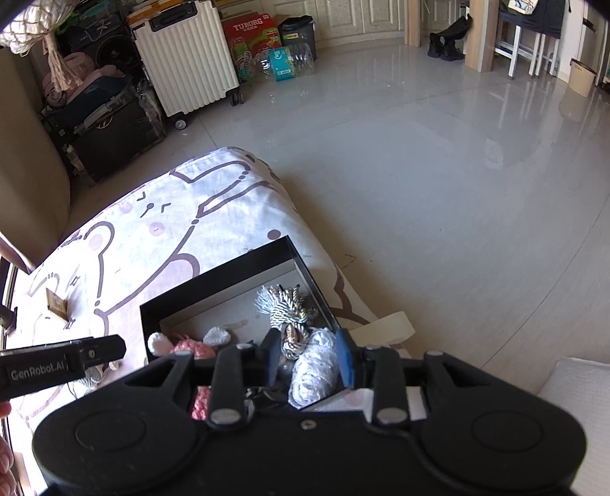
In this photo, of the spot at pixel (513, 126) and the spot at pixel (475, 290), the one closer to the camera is the spot at pixel (475, 290).
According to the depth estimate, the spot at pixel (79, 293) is 15.9 in from the camera.
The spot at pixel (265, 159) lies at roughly 31.4 in from the camera.
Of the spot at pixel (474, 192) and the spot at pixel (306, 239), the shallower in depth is the spot at pixel (306, 239).
